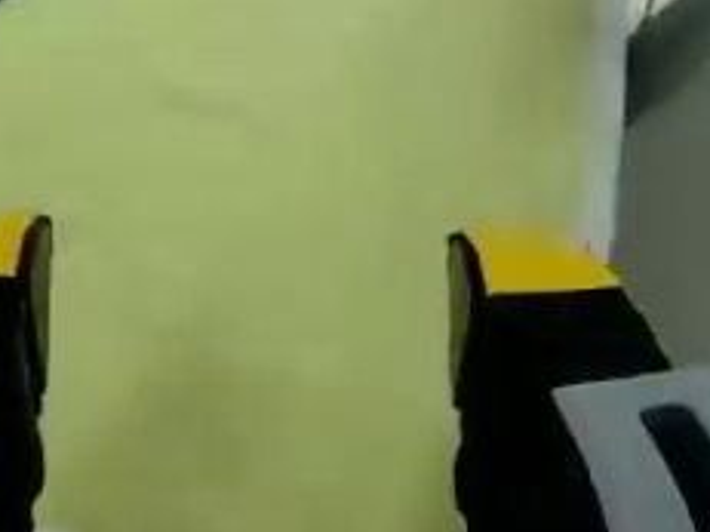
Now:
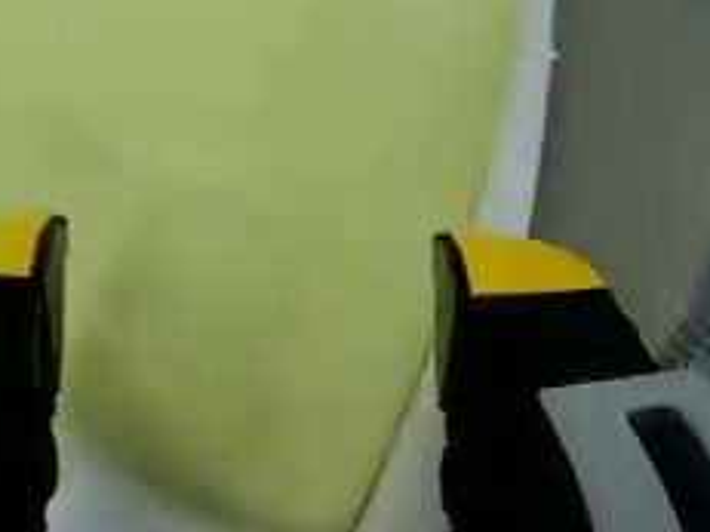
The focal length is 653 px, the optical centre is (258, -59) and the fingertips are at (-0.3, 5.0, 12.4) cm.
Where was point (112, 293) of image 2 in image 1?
[148, 429]
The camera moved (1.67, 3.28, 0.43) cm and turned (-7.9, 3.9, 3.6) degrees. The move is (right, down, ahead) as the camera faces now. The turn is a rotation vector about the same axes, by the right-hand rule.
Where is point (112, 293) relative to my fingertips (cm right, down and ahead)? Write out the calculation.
Match in image 1: (148, 429)
Lens distortion: too large to triangulate
Depth by eye ≈ 13.6 cm
Right of the camera ≈ -3.5 cm
Down from the camera ≈ 8.4 cm
Offset = (right, down, depth) - fingertips = (-3.5, 8.4, 13.6) - (-0.3, 5.0, 12.4) = (-3.2, 3.4, 1.2) cm
Is that point where the fingertips would close? no
